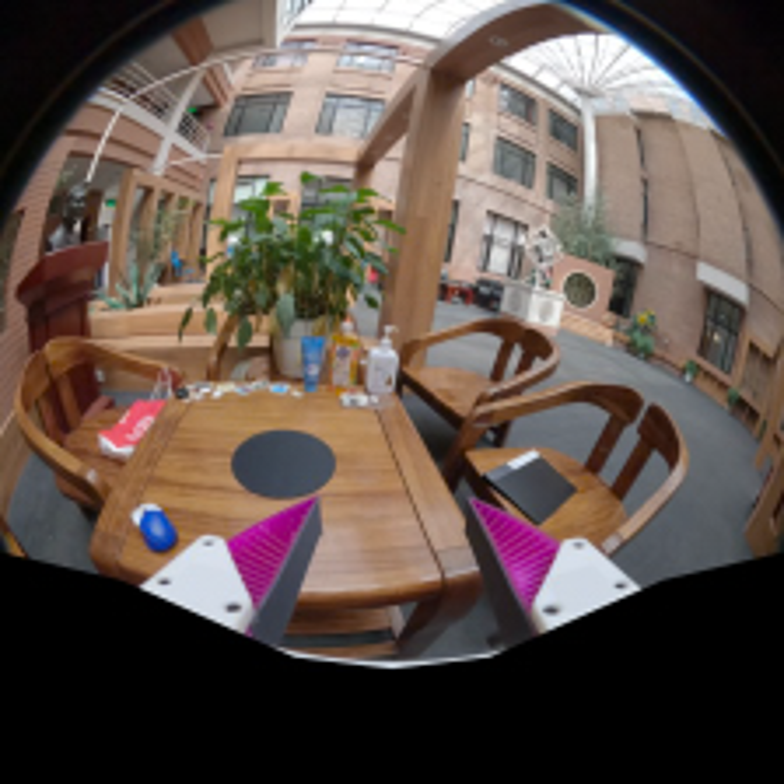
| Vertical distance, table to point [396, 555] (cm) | 0.0 |
